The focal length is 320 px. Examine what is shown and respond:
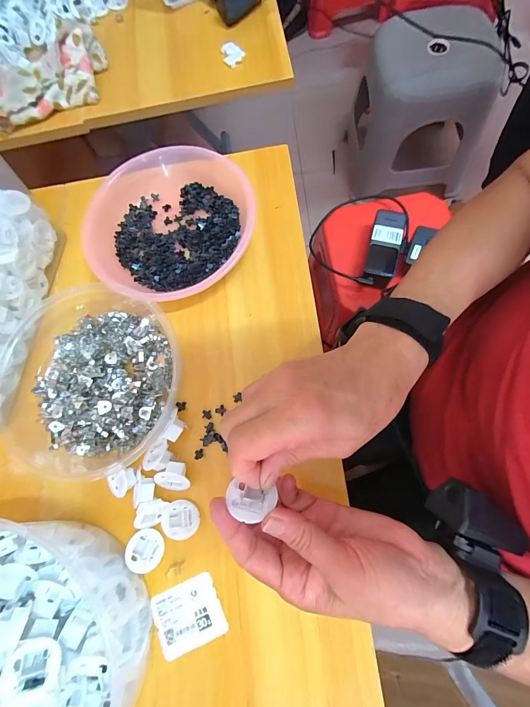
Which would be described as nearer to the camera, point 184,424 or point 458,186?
point 184,424

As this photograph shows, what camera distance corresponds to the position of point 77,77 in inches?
16.99

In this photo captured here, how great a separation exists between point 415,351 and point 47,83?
584 mm

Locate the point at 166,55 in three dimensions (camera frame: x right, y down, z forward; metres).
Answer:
(-0.157, -0.474, 0.504)

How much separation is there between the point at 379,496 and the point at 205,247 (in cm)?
34.0

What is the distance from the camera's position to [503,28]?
779mm

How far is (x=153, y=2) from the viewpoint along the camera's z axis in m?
0.499

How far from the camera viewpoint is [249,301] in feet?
1.152

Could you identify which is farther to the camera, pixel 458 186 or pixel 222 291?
pixel 458 186

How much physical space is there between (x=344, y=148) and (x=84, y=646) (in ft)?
4.027

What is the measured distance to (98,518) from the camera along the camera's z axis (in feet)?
1.032

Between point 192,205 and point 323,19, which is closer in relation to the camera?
point 192,205

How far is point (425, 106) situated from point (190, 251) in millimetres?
696

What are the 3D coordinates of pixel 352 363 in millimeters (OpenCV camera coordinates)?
(55, 6, 201)

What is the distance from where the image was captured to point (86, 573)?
0.258 m

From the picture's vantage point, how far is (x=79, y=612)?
24.4cm

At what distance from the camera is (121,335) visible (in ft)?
1.122

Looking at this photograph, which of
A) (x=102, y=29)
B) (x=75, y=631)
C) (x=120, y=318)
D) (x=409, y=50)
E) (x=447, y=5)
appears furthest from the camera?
(x=447, y=5)

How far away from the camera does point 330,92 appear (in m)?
1.040

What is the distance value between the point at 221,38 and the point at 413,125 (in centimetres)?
47.8

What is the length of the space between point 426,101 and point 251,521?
0.899 metres

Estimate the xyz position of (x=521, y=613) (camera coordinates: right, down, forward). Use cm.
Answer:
(15.1, 15.4, 18.7)

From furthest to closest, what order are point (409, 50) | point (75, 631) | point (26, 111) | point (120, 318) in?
point (409, 50) → point (26, 111) → point (120, 318) → point (75, 631)
